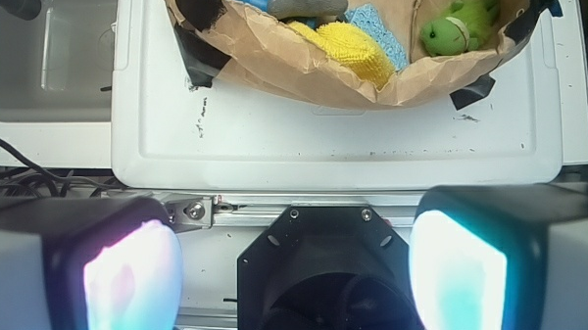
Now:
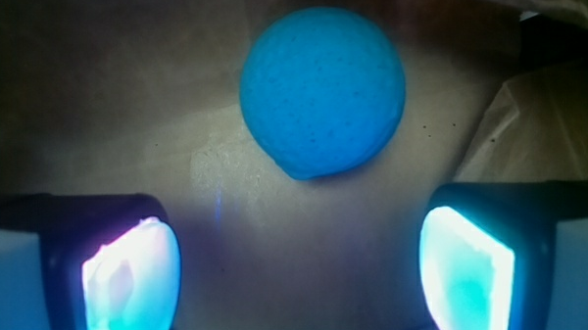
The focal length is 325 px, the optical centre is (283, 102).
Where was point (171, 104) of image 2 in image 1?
out of view
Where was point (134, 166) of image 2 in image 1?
out of view
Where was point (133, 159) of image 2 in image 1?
out of view
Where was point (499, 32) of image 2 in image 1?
out of view
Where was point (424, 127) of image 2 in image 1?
out of view
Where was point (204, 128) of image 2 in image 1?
out of view
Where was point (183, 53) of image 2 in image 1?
out of view
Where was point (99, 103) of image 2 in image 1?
out of view
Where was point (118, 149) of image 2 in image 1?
out of view
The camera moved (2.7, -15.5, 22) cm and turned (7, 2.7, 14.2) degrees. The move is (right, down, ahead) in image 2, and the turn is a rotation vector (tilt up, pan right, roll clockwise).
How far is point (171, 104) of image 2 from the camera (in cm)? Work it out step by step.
In image 1: out of view, so can't triangulate
Depth by eye ≈ 9.7 cm
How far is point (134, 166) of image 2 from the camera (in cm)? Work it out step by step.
In image 1: out of view, so can't triangulate
Depth by eye ≈ 9.6 cm
